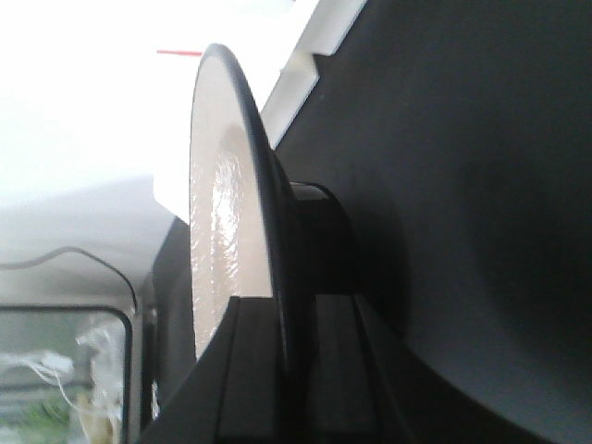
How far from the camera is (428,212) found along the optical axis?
31.4 cm

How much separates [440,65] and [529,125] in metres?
0.091

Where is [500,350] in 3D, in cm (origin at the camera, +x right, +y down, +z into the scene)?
(11.1, 7.7, 25.1)

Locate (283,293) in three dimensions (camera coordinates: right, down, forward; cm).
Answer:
(-0.3, 1.9, 10.2)

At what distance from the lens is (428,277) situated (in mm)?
308

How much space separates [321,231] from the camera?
0.904 ft

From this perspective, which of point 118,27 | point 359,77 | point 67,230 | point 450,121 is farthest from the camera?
point 67,230

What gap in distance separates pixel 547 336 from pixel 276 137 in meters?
0.392

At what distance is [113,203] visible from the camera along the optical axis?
1.042 m

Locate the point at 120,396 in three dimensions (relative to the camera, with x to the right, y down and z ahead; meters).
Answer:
(-0.380, 0.407, 1.003)

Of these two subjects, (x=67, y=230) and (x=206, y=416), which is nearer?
(x=206, y=416)

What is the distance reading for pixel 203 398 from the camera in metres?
0.076

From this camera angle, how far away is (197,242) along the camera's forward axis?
28.9 cm

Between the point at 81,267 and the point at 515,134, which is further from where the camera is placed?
the point at 81,267

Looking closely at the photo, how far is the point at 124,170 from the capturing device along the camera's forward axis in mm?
942

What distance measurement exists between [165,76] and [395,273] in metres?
0.550

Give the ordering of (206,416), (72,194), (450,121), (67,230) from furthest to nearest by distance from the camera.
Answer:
(67,230) > (72,194) > (450,121) > (206,416)

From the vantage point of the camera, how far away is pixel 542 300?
23.2 centimetres

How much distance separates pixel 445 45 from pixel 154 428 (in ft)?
1.023

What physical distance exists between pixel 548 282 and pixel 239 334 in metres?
0.193

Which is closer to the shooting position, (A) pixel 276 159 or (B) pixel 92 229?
(A) pixel 276 159

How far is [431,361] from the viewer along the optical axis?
11.67 inches

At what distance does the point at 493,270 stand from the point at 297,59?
0.288m
